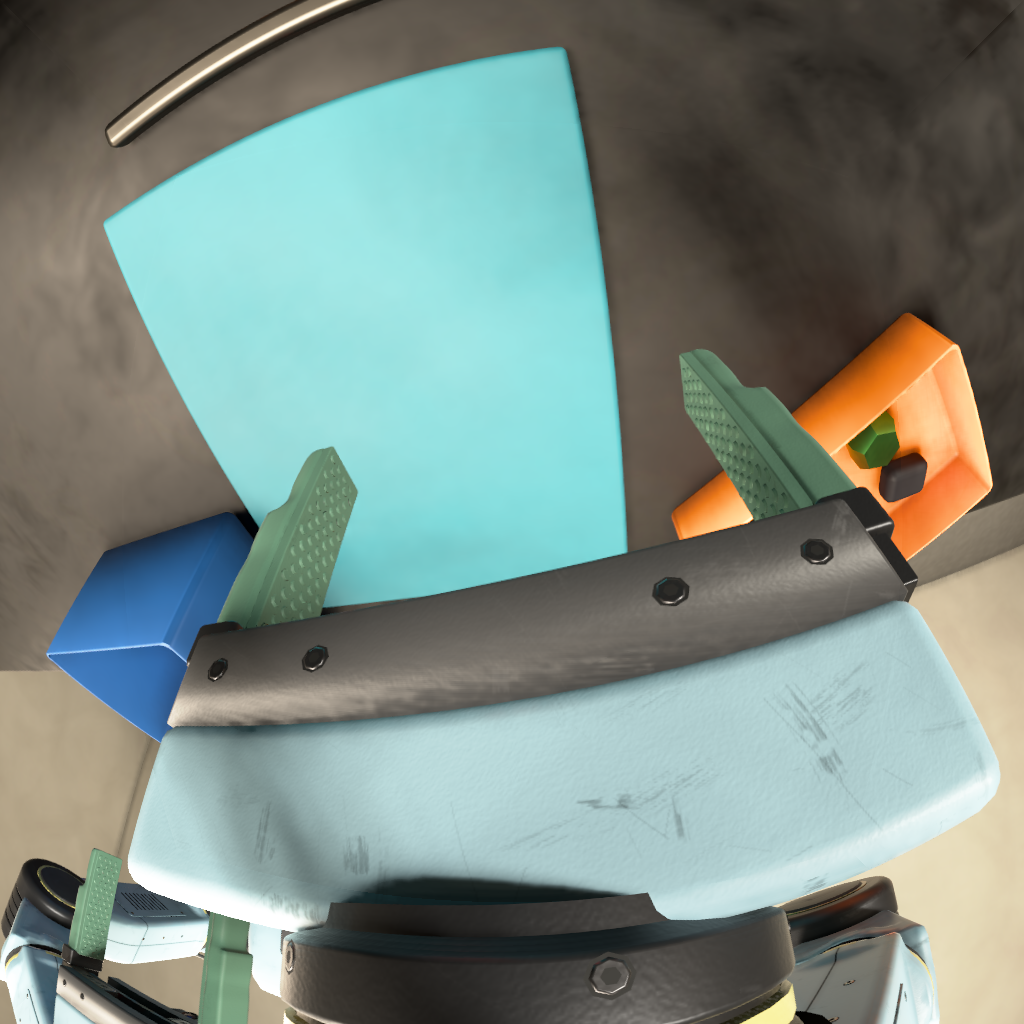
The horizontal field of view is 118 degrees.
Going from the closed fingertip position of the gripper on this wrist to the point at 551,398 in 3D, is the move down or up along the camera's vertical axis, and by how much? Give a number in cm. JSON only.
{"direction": "up", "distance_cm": 4.1}

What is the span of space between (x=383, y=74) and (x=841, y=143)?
0.250 m

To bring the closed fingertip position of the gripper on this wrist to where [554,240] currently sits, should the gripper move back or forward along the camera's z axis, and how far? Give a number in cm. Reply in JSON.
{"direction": "forward", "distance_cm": 7.8}

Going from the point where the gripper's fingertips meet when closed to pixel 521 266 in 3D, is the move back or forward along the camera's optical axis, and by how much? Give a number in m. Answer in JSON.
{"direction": "forward", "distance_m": 0.087}

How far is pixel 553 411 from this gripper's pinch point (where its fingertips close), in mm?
153

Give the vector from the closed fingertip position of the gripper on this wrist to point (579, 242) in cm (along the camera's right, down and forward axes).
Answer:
(3.6, -11.2, 7.8)

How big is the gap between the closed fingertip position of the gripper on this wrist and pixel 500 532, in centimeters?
21.6

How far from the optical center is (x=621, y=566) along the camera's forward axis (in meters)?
0.065

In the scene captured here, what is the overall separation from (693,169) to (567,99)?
0.076 meters

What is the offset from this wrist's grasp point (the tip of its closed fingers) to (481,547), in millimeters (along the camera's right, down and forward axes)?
(-21, 54, 222)

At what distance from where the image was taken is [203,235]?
0.688 ft

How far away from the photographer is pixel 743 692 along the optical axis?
0.046 meters

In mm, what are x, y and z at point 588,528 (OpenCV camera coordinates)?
(56, 12, 362)

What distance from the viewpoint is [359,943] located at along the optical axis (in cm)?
3.0

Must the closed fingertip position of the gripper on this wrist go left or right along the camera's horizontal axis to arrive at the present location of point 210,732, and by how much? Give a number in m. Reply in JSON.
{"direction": "left", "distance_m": 0.043}

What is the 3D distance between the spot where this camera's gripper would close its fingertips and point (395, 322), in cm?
14.5

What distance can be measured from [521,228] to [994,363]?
401 millimetres

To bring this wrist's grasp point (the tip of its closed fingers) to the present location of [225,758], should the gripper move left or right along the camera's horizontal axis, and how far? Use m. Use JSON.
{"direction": "left", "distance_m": 0.038}

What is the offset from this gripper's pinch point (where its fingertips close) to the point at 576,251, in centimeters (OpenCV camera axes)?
(3.5, -10.8, 8.2)

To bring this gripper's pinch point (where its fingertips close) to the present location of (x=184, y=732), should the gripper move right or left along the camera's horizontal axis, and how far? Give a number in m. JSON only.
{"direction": "left", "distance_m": 0.049}
